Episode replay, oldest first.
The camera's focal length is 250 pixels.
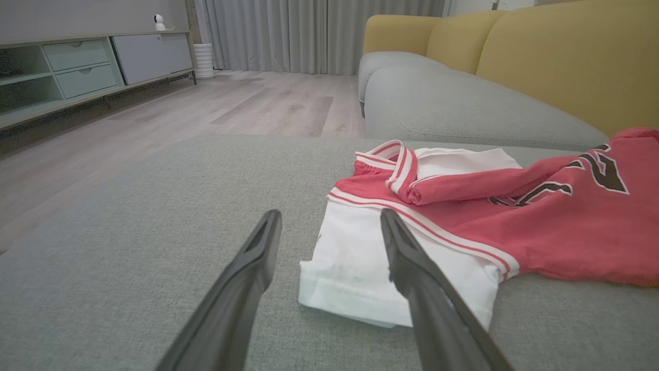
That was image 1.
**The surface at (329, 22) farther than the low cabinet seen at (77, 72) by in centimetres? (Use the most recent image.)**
Approximately 167 cm

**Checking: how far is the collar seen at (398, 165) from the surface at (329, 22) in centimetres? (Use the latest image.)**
Approximately 352 cm

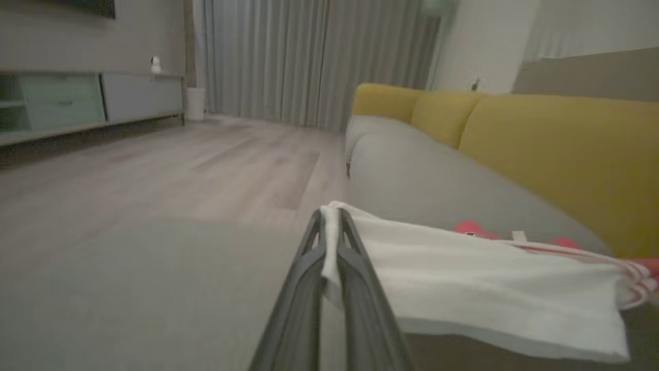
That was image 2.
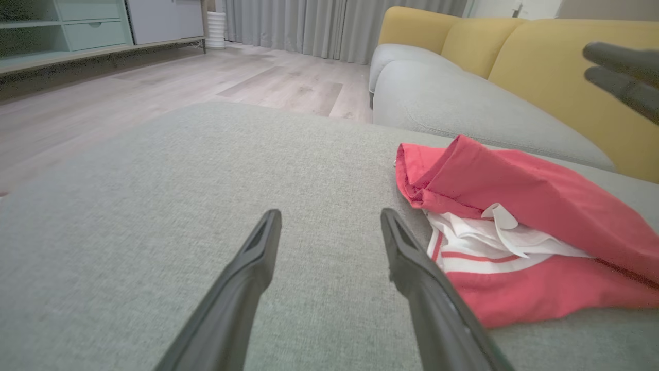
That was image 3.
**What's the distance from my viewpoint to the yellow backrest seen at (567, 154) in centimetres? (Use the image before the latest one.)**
Approximately 77 cm

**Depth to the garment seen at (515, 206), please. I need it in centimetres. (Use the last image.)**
Approximately 19 cm

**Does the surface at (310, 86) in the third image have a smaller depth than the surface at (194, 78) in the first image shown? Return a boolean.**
True

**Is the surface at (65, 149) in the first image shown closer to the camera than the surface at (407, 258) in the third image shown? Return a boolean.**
False

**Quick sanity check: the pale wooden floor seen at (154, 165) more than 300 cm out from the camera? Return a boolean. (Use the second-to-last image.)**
False

